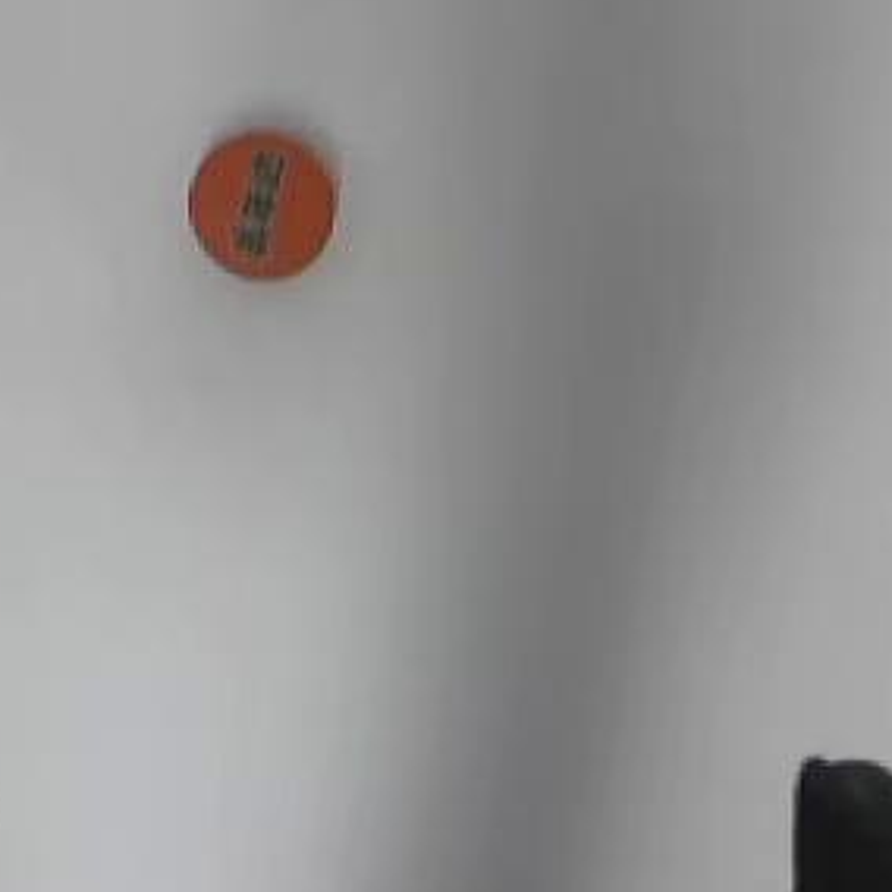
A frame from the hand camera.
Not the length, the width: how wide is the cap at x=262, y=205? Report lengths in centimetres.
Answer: Approximately 2.9 centimetres.
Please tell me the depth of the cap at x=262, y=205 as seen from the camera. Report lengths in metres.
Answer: Roughly 0.301 metres.
